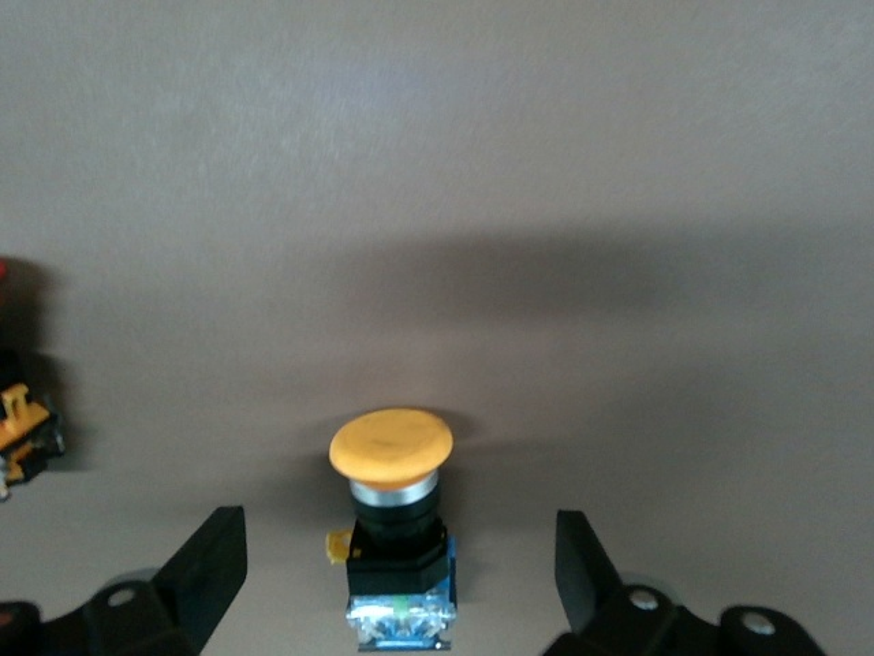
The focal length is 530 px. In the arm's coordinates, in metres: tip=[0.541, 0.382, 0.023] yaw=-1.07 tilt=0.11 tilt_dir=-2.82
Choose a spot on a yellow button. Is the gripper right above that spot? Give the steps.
Yellow button: pixel (387, 450)
Going straight down, the gripper lands at: (406, 519)
Offset right in the image ≈ -0.005 m
Offset up in the image ≈ 0.023 m
Image right, in the arm's axes = (cos(yaw), sin(yaw)) = (cos(-1.07), sin(-1.07)) = (0.480, -0.877)
Image up, in the arm's axes = (-sin(yaw), cos(yaw)) = (0.877, 0.480)
Move = offset right × image right + offset up × image up = -0.005 × (0.480, -0.877) + 0.023 × (0.877, 0.480) = (0.018, 0.015) m
New position = tip + move = (0.541, 0.382) + (0.018, 0.015) = (0.559, 0.397) m
Distance to move = √(0.018² + 0.015²) = 0.023 m
Lined up (within 0.02 m)? 0.023 ≥ 0.02, so no
